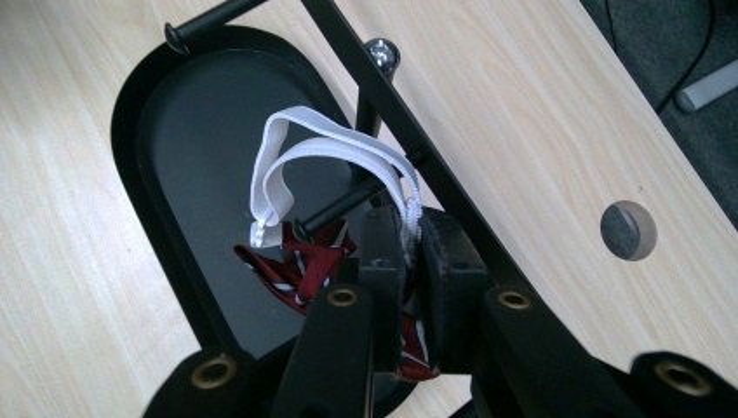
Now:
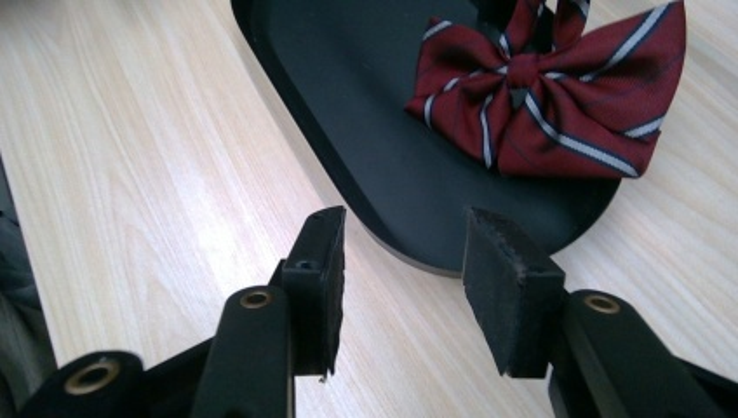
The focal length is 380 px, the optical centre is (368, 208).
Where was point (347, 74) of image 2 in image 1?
[229, 220]
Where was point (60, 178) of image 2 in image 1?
out of view
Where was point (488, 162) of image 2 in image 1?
hidden
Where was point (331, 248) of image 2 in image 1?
on the gripper
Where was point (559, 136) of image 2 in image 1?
hidden
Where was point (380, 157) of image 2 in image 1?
[252, 308]
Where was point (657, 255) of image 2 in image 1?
[450, 402]
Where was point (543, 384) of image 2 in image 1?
out of view
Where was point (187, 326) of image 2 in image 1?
out of view
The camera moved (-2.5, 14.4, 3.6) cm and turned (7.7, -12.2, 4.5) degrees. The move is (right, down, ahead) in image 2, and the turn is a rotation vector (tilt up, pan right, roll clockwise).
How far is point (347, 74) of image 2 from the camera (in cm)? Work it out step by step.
Same point in image 1: (229, 220)
Lens distortion: small
Without the rotation = (229, 220) rotated by (-7.7, 12.2, -4.5) degrees = (317, 277)
Disparity in y = 277 - 74 = 203 px
Pixels from centre = 277 - 208 = 69 px
Depth = (focal length · move down - pixels from centre · move ahead) / disparity = (380 · 14.4 - 69 · 3.6) / 203 = (5472 - 248.4) / 203 = 5223.6 / 203 = 25.7 cm
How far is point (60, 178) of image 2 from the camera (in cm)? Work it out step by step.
Same point in image 1: out of view, so can't triangulate
Depth by eye ≈ 26.7 cm
